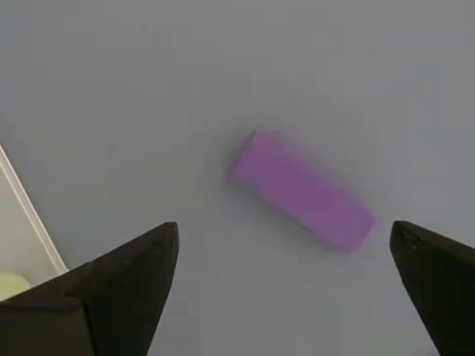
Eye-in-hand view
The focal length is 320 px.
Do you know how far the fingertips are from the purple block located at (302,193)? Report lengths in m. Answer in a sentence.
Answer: The gap from the gripper tips to the purple block located at (302,193) is around 0.049 meters.
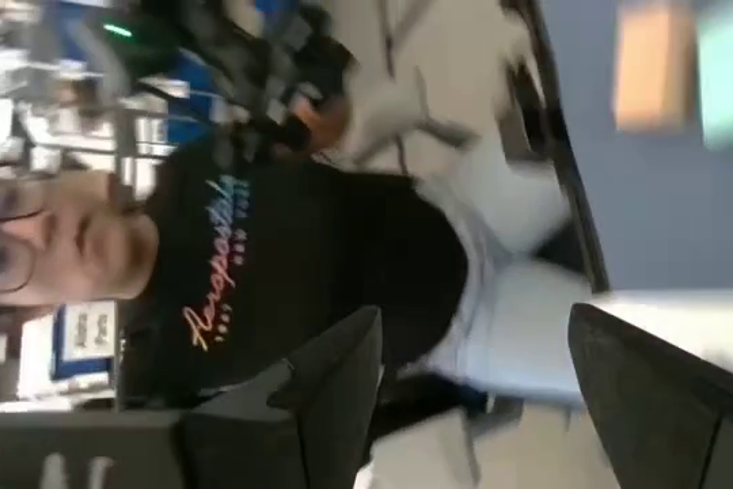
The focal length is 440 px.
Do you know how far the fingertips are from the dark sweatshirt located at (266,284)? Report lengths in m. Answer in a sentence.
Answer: The gap from the gripper tips to the dark sweatshirt located at (266,284) is around 0.388 meters.
